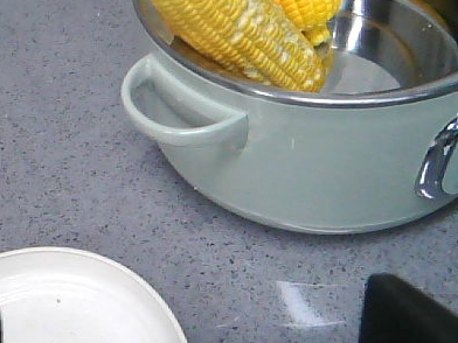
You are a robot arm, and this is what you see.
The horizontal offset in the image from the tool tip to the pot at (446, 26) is 18.2 cm to the right.
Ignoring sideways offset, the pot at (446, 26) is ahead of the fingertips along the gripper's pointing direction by 29.1 cm.
